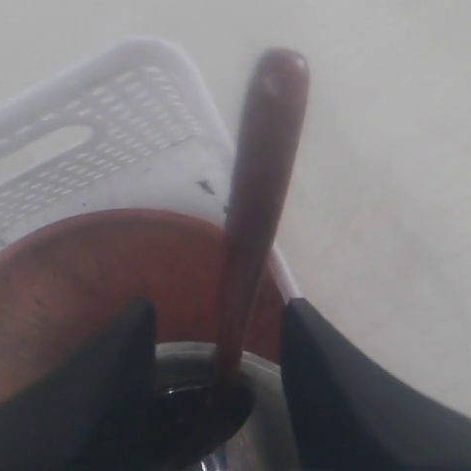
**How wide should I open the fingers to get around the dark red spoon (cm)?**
Just about 2.4 cm.

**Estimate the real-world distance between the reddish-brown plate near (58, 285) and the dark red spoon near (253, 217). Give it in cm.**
I'd say 8.7 cm.

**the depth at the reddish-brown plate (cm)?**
18.5 cm.

